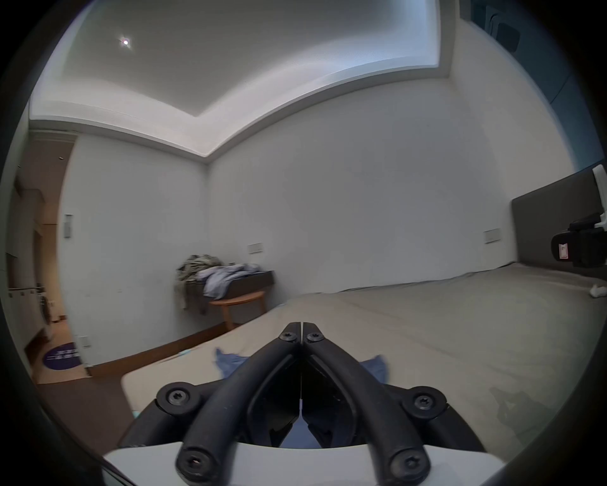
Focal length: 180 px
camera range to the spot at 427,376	1.0 feet
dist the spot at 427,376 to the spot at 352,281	3.6 feet
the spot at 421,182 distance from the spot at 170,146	8.8 feet
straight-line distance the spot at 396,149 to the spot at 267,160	4.2 feet
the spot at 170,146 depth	5.2 feet
